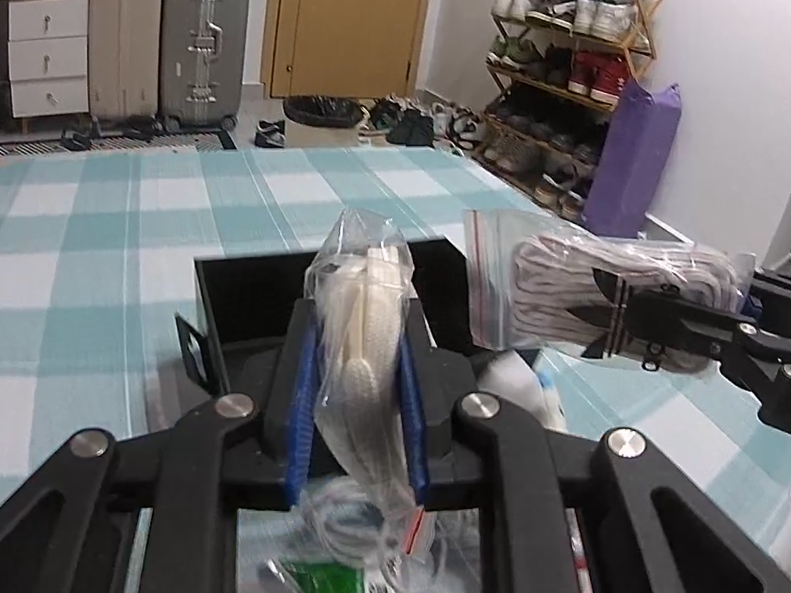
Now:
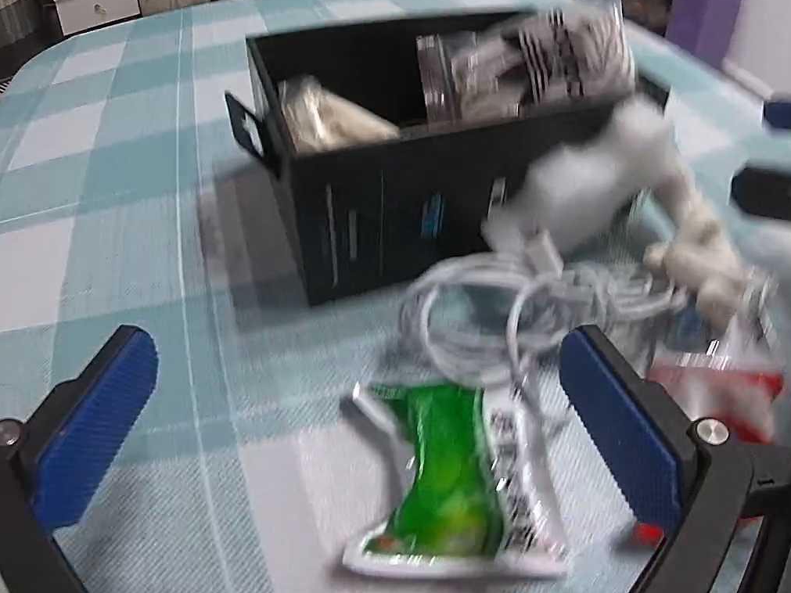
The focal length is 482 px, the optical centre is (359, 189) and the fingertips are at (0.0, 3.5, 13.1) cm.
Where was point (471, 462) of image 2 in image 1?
out of view
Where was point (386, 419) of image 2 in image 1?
[292, 585]
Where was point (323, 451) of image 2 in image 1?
out of view
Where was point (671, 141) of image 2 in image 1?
[537, 387]
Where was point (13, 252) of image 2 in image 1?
out of view
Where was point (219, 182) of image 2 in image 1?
[161, 370]
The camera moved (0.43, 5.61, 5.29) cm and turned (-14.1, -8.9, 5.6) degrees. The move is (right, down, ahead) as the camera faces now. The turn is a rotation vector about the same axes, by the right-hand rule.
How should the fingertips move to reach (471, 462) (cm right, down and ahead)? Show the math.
In image 1: out of view, so can't triangulate
Depth by eye ≈ 12.2 cm
Right of the camera ≈ 3.3 cm
Down from the camera ≈ 8.0 cm
Offset = (right, down, depth) − fingertips = (3.3, 8.0, 12.2) − (0.0, 3.5, 13.1) = (3.3, 4.5, -0.9) cm
Would closing now pinch that exact spot? no
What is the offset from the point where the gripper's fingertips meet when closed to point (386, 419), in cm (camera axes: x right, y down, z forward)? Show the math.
In image 1: (292, 585)
Lens distortion: too large to triangulate
Depth by eye ≈ 13.8 cm
Right of the camera ≈ 0.8 cm
Down from the camera ≈ 7.2 cm
Offset = (right, down, depth) − fingertips = (0.8, 7.2, 13.8) − (0.0, 3.5, 13.1) = (0.8, 3.7, 0.7) cm
Would closing now pinch that exact spot? no
